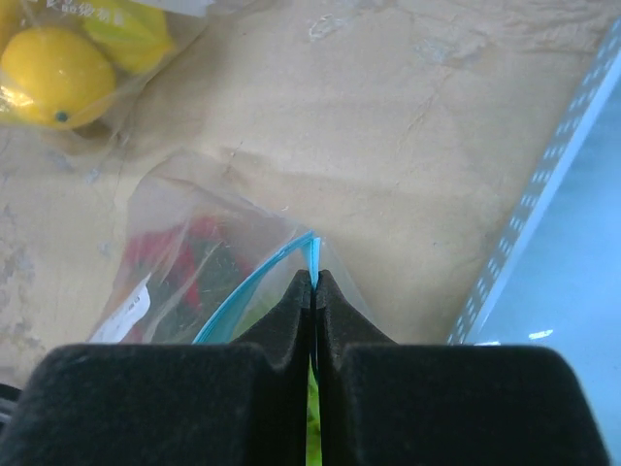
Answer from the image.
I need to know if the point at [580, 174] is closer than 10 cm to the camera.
No.
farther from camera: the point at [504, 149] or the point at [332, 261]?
The point at [332, 261].
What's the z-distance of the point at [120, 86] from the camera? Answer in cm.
Around 26.5 cm.
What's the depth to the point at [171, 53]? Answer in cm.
Around 26.9 cm.
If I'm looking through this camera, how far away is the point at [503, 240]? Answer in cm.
Around 24.8 cm.
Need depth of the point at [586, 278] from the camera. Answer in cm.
Around 25.0 cm.
